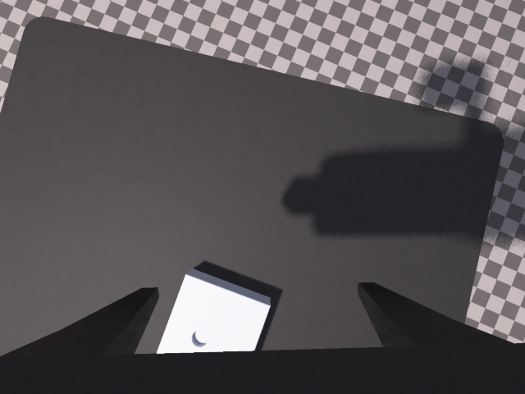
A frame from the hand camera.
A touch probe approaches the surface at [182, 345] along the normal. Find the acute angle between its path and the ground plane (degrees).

90 deg

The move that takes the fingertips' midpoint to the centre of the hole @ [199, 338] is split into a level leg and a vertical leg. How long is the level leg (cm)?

7.4 cm

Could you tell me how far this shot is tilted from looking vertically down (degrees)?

2 deg

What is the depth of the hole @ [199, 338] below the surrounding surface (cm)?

0.4 cm

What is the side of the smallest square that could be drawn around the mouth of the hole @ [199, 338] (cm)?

1.2 cm

